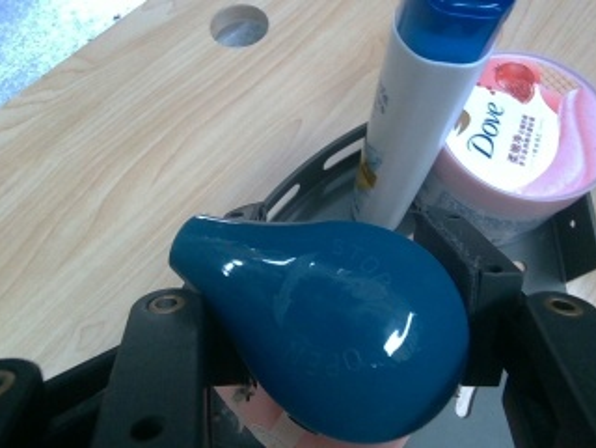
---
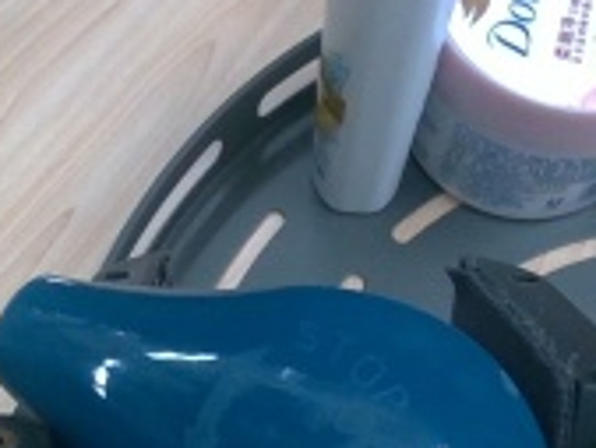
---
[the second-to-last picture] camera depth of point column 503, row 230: 23cm
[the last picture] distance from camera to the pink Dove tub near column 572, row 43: 25cm
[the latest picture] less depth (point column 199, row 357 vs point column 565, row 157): point column 199, row 357
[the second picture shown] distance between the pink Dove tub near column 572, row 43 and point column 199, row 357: 21cm
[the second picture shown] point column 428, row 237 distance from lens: 30cm
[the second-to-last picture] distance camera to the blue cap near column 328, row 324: 7cm
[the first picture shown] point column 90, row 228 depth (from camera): 27cm
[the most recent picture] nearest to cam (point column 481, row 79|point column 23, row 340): point column 23, row 340
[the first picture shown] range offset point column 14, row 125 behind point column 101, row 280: 5cm
